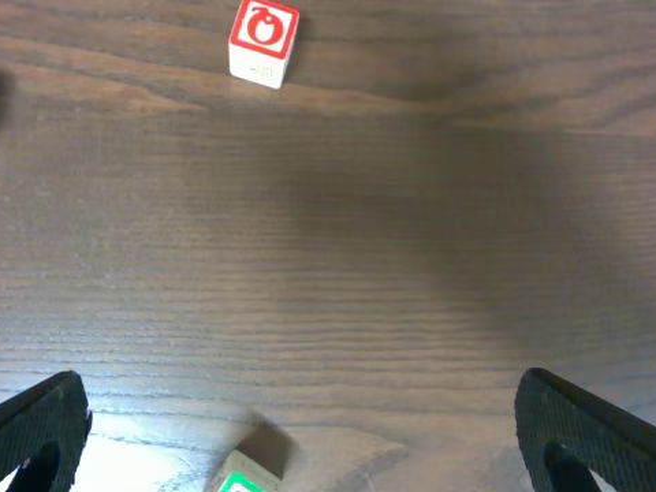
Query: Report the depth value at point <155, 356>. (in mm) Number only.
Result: 215
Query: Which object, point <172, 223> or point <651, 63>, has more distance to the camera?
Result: point <651, 63>
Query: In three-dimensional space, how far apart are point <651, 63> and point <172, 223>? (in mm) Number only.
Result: 314
